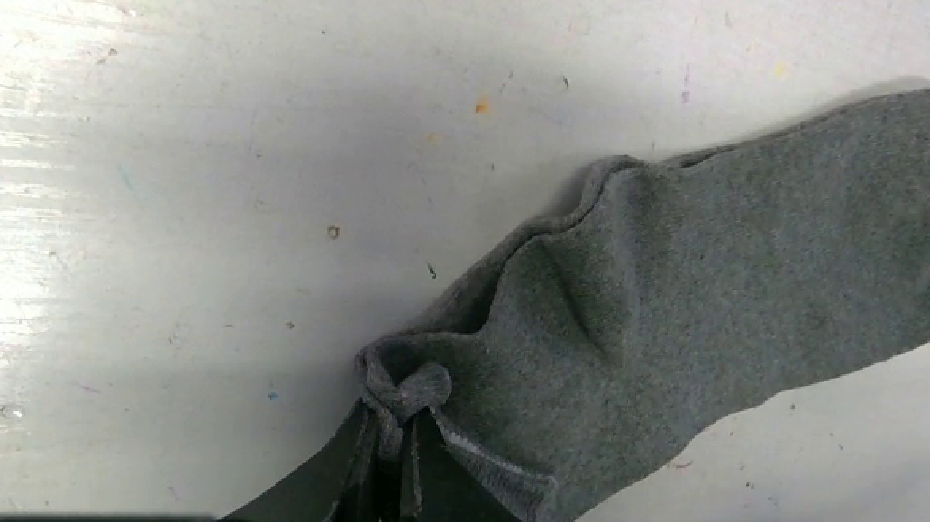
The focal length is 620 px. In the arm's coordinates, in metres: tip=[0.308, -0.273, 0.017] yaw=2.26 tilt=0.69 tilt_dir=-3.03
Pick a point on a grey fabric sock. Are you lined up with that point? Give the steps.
Grey fabric sock: at (711, 281)
Spot straight below the gripper: (385, 402)
Gap right in the picture ~ 0.096 m
Gap up in the picture ~ 0.025 m
Picture right, in the arm's axes = (cos(yaw), sin(yaw)) = (cos(2.26), sin(2.26)) = (-0.636, 0.772)
Picture up, in the arm's axes = (-sin(yaw), cos(yaw)) = (-0.772, -0.636)
Move = gap right * picture right + gap up * picture up = 0.096 * (-0.636, 0.772) + 0.025 * (-0.772, -0.636) = (-0.080, 0.058) m
New position = tip + move = (0.308, -0.273) + (-0.080, 0.058) = (0.228, -0.215) m
Length of the move = sqrt((-0.080)**2 + 0.058**2) = 0.099 m
Lined up (within 0.02 m)? 0.099 >= 0.02, so no
